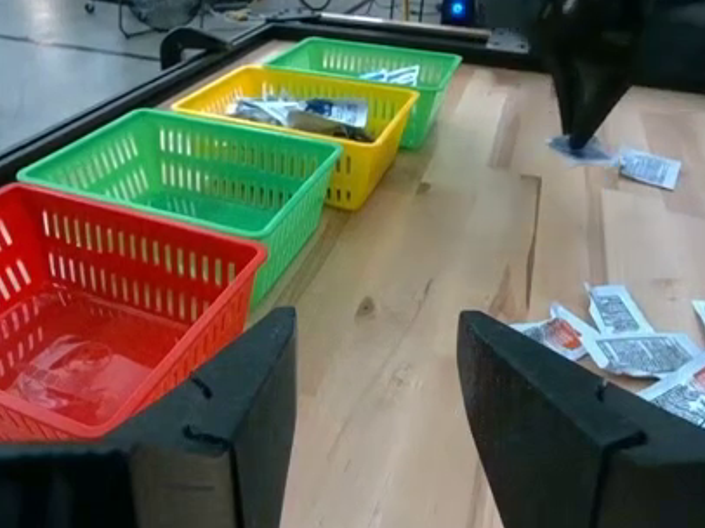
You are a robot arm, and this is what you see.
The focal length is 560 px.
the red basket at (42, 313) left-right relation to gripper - left
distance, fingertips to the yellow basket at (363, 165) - 28.2 cm
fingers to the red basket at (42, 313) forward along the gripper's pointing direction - 18.0 cm
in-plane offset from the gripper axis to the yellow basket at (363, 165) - 1.1 cm to the right, 3.1 cm down
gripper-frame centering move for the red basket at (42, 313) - 17.1 cm to the left, 9.1 cm down
